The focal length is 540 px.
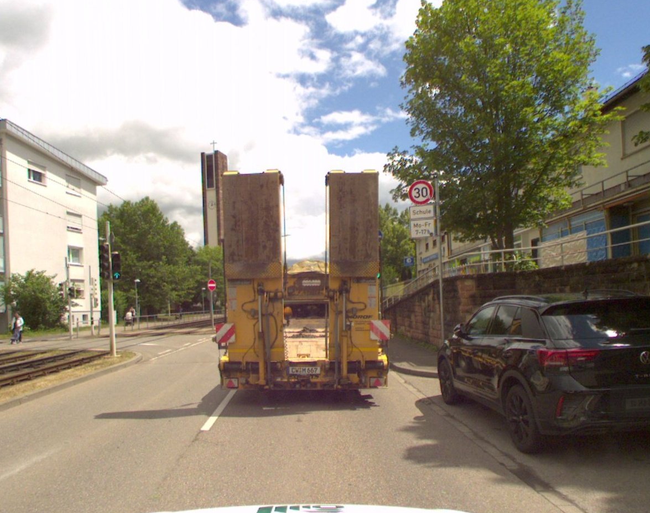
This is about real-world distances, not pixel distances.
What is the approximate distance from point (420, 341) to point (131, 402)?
31.8 ft

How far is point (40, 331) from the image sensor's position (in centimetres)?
3263

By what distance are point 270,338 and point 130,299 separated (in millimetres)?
48577

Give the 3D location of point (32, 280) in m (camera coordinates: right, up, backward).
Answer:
(-18.60, -1.53, -32.88)

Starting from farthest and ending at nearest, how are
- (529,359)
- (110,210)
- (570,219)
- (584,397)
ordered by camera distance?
1. (110,210)
2. (570,219)
3. (529,359)
4. (584,397)

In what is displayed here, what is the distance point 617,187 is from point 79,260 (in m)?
37.8

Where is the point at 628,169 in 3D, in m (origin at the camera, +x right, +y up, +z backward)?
(9.96, 2.77, -18.70)

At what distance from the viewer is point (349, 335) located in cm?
779

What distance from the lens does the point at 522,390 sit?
17.6 ft

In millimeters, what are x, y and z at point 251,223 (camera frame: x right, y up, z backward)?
(-1064, 455, -7652)

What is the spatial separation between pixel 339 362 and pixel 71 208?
39714 mm

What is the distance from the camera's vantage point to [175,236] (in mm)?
55994

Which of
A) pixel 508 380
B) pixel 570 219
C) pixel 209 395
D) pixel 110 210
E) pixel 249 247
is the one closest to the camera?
pixel 508 380

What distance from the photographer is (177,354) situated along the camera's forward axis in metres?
16.6

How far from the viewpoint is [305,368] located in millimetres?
8007

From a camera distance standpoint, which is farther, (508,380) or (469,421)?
(469,421)

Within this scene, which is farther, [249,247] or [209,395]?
[209,395]

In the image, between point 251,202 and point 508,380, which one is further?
point 251,202

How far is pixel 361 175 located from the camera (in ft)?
25.9

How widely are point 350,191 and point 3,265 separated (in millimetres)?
34339

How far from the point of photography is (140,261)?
59.6m

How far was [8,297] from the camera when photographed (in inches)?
1288

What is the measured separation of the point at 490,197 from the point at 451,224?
8.75 ft
